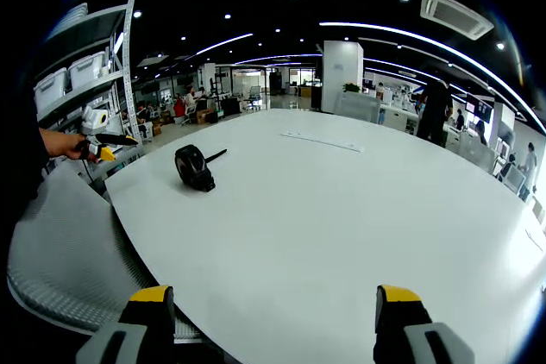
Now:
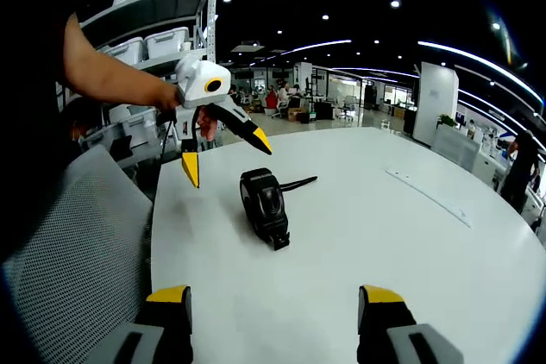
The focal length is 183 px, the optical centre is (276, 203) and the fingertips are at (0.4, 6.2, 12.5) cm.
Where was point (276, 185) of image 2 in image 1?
[199, 152]
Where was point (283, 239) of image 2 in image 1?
[210, 182]
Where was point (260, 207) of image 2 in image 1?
[192, 166]
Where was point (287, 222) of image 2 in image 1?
[210, 172]
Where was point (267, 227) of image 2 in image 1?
[199, 177]
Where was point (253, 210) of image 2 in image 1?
[187, 171]
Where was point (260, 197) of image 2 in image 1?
[191, 160]
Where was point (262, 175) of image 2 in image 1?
[189, 147]
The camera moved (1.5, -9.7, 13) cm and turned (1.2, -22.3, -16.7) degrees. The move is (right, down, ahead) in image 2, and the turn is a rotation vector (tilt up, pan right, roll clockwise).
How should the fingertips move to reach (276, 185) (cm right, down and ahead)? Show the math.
Match in image 1: (199, 152)
Lens distortion: too large to triangulate
Estimated depth ~ 23.5 cm
Right of the camera = (x - centre x) * depth / focal length = (276 - 276) * 23.5 / 183 = 0.0 cm
Down from the camera = (y - centre y) * depth / focal length = (185 - 203) * 23.5 / 183 = -2.3 cm
Offset = (right, down, depth) - fingertips = (0.0, -2.3, 23.5) - (0.4, 6.2, 12.5) = (-0.4, -8.5, 11.0) cm
Between the fingers? no
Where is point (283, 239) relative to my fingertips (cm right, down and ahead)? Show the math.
Match in image 1: (210, 182)
Lens distortion: small
With the camera's turn undone = (210, 182) rotated by (-1.2, 22.3, 16.7) degrees = (291, 180)
Disparity in y = 180 - 239 = -59 px
Pixels from centre = 180 - 203 = -23 px
Depth = (focal length * move down - pixels from centre * move ahead) / disparity = (183 * (-9.7) - (-23) * 13) / (-59) = (-1775.1 - (-299)) / (-59) = -1476.1 / (-59) = 25.0 cm
Right of the camera ~ 0.9 cm
Down from the camera ~ 5.2 cm
Offset = (right, down, depth) - fingertips = (0.9, 5.2, 25.0) - (0.4, 6.2, 12.5) = (0.5, -1.0, 12.5) cm
Between the fingers? no
